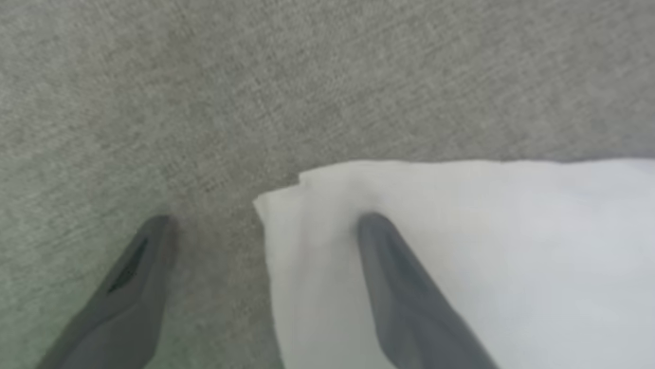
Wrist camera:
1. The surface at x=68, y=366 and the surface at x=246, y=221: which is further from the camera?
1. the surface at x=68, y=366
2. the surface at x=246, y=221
2
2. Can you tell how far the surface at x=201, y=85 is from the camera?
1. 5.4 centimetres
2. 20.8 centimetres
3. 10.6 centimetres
3
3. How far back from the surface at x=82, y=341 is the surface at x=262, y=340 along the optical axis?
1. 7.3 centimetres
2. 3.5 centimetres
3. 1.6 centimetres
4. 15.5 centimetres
2
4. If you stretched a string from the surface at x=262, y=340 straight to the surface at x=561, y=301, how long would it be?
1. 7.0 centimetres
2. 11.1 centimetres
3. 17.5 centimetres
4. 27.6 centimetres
1
